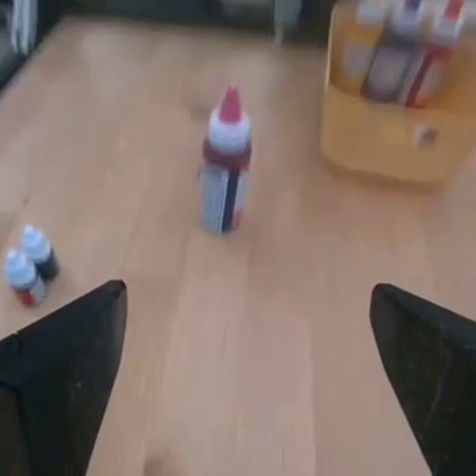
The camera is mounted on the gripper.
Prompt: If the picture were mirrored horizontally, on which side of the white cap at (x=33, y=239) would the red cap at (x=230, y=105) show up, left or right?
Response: left

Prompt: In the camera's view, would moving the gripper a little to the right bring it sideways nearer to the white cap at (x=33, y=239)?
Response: no

